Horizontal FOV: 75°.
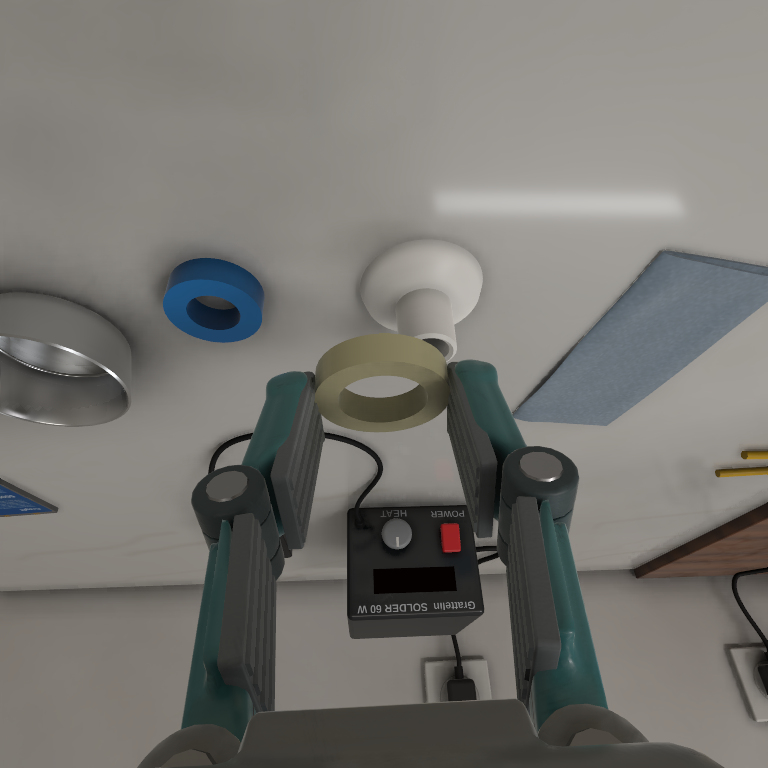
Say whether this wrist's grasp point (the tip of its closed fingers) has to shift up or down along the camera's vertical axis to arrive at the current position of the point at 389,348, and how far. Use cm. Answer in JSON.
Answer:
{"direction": "up", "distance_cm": 2.2}

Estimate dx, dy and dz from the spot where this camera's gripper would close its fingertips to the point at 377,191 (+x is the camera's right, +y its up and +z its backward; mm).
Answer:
(-2, 81, -41)

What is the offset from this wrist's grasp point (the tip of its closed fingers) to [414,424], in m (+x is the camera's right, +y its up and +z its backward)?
(0.009, 0.000, -0.019)

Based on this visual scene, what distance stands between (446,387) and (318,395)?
3.6cm

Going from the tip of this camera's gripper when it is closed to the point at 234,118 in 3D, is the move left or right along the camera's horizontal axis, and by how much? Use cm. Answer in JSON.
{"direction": "left", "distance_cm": 4.6}

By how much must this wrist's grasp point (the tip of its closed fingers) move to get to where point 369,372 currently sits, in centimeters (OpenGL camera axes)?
(-0.4, 1.6, 0.6)

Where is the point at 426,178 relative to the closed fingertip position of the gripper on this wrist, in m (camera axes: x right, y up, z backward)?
(0.015, 0.084, -0.038)

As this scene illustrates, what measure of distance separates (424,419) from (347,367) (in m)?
0.037

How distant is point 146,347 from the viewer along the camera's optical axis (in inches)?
9.69

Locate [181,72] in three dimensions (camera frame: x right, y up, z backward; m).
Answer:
(-0.058, 0.089, -0.142)

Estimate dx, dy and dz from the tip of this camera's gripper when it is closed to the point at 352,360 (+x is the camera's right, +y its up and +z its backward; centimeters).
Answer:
(-0.8, 1.9, 0.8)

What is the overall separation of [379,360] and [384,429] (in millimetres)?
37

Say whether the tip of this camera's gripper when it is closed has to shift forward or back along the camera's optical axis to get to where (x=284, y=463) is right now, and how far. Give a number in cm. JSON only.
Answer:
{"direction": "back", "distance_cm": 2.8}

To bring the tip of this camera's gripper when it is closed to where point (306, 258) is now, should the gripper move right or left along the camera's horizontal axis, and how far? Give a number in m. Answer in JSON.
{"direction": "left", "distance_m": 0.032}

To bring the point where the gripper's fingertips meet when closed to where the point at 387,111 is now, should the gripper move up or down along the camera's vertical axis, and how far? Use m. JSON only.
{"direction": "up", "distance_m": 0.097}

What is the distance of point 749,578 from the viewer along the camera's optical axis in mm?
738

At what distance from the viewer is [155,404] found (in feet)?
0.956

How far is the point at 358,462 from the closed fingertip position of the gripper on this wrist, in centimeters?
24.2

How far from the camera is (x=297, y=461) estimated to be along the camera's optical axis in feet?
0.370

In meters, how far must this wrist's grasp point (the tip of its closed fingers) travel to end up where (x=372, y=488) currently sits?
0.279
